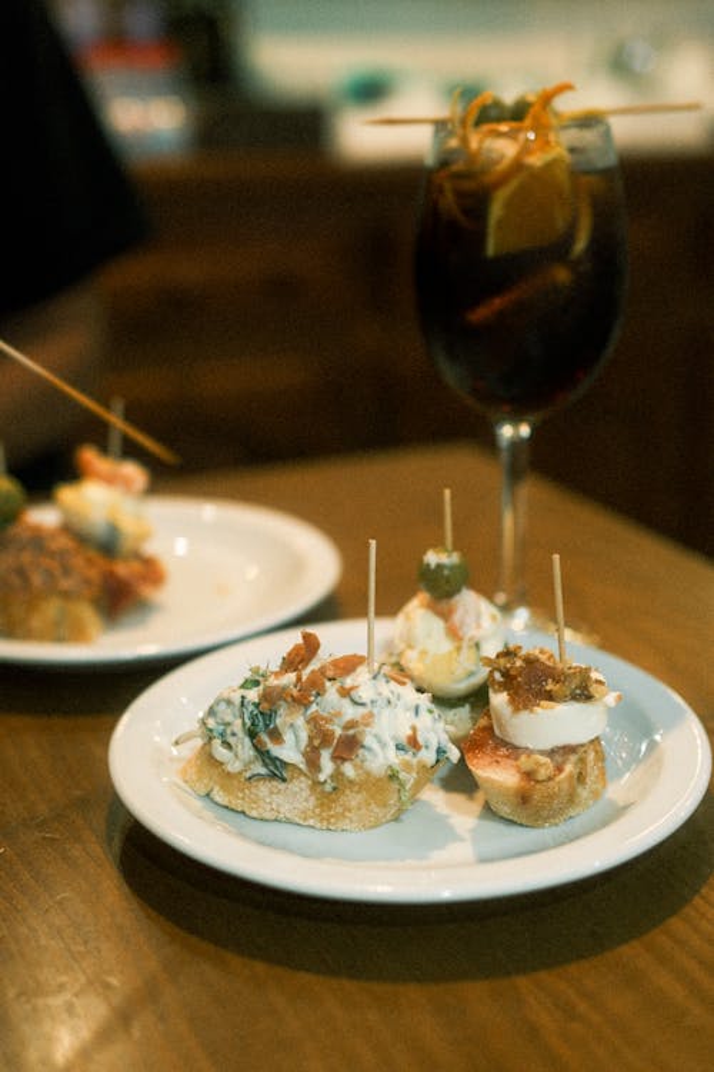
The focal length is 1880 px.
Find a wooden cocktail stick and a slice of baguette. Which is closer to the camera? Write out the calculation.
Wooden cocktail stick: at (560, 117), depth ≈ 69.8 cm
Slice of baguette: at (309, 792), depth ≈ 58.4 cm
Compare the depths: 58.4 < 69.8
Closer: slice of baguette
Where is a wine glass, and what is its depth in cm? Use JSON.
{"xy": [519, 280], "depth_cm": 71.1}
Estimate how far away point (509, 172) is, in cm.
68.6
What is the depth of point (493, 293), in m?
0.717
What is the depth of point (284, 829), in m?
0.585
